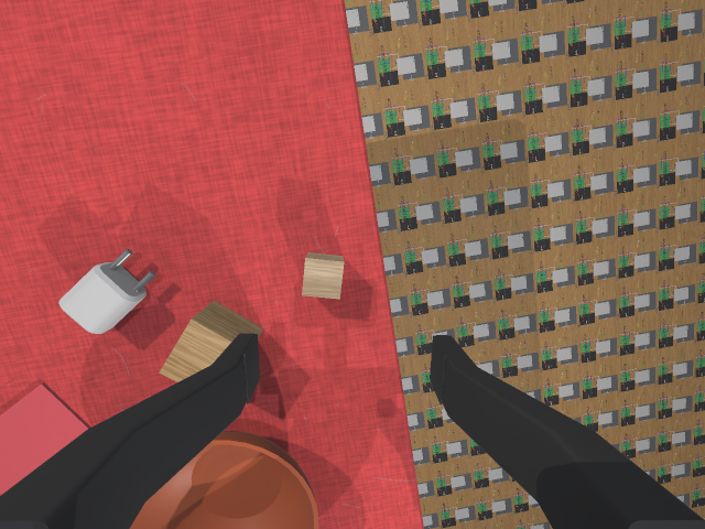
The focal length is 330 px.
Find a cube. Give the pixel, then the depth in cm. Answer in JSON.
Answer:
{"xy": [323, 276], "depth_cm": 20.5}

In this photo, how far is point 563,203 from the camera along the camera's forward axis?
118.7 cm

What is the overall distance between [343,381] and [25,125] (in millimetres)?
260

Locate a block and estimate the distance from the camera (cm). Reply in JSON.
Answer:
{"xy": [205, 341], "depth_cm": 19.3}

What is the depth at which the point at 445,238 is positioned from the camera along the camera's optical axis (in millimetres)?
1183

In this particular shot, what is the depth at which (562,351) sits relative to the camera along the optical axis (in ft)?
4.234

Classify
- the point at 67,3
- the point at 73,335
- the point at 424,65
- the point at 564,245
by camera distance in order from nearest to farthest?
the point at 67,3
the point at 73,335
the point at 424,65
the point at 564,245

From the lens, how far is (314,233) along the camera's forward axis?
224 mm

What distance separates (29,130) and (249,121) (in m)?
0.132

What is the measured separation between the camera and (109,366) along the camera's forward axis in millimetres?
231

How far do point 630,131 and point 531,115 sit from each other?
0.365 m

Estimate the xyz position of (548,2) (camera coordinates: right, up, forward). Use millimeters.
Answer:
(627, 840, 1068)

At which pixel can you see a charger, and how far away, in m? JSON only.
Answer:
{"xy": [105, 295], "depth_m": 0.200}

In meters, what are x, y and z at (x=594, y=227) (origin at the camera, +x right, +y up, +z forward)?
(0.879, 0.134, 1.210)

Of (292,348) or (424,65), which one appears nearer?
(292,348)

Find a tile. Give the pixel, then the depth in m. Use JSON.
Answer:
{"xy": [34, 433], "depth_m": 0.234}

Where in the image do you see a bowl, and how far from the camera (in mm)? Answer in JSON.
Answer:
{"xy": [234, 489], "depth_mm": 250}

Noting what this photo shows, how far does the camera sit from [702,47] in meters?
1.123

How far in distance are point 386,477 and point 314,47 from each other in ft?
1.015

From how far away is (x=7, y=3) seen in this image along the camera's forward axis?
0.190 m

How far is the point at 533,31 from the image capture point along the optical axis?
1.080 m

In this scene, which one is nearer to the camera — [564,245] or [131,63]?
[131,63]
